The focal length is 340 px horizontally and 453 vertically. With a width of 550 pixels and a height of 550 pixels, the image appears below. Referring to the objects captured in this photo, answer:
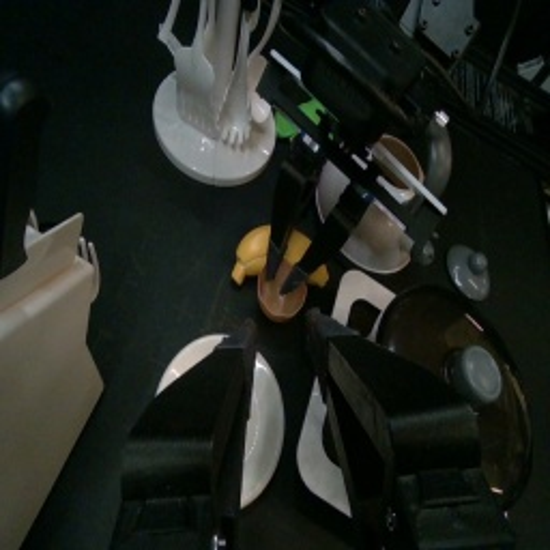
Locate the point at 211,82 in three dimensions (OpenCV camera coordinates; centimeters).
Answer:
(-5.5, -12.5, 28.8)

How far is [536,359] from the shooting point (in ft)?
1.19

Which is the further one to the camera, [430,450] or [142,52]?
[142,52]

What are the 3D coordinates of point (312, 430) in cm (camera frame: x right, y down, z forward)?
(2.6, 8.1, 23.7)

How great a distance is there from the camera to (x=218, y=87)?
30.0cm

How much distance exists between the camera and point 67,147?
1.005ft

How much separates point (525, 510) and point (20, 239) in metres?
0.39

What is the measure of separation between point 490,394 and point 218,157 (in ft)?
0.89

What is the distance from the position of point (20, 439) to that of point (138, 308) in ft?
0.38

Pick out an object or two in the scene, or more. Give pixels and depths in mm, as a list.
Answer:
- white figurine (215, 97): 303 mm

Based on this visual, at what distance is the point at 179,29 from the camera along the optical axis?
1.343 ft

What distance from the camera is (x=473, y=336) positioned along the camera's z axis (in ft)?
0.72

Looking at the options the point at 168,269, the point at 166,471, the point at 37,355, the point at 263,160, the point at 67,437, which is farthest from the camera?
the point at 263,160

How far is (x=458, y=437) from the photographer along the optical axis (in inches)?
2.80

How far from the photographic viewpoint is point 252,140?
0.35 meters

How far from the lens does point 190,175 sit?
0.33 m

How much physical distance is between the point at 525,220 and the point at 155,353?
18.87 inches
